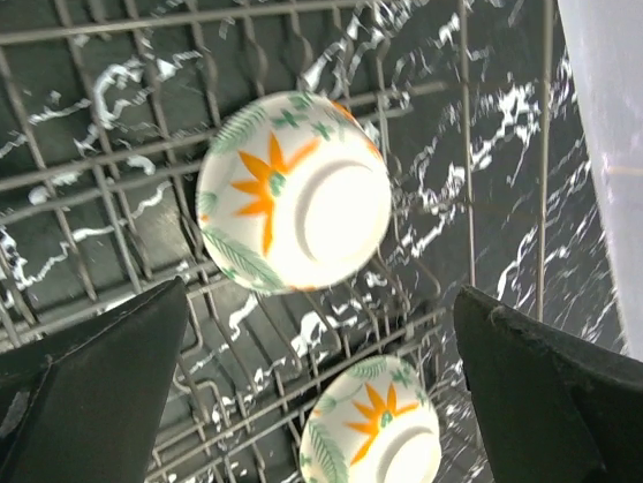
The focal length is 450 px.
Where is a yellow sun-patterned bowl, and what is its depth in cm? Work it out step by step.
Location: (371, 451)
Edges: (303, 431), (438, 431)
Size in pixels = 438 − 303 = 135 px
Physical size ≈ 9.6 cm
Distance from the camera = focal length × physical size / size in pixels = 450 × 9.6 / 135 = 32.0 cm
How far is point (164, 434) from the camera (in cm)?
27.4
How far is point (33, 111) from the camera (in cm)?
20.3
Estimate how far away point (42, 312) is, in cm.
22.2
